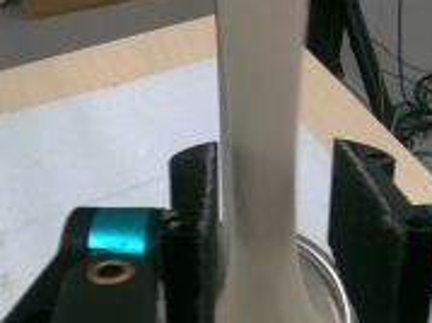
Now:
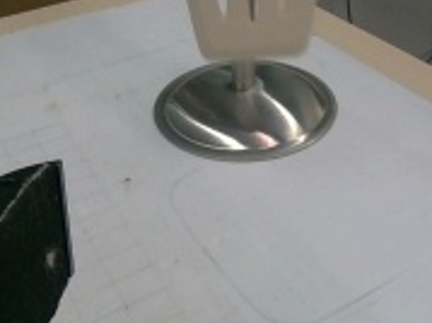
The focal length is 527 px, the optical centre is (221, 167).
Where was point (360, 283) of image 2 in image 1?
out of view
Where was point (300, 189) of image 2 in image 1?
out of view
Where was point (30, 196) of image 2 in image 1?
on the gripper
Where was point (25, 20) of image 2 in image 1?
[3, 86]
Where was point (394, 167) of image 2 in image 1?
out of view
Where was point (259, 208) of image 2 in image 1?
out of view
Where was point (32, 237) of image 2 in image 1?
on the gripper
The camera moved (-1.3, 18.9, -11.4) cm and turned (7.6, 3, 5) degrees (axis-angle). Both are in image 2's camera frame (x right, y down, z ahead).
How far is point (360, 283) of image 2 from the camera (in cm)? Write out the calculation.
Match in image 1: out of view, so can't triangulate
Estimated depth ~ 28.6 cm
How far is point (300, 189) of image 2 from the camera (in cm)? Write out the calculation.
Match in image 1: out of view, so can't triangulate
Estimated depth ~ 35.0 cm
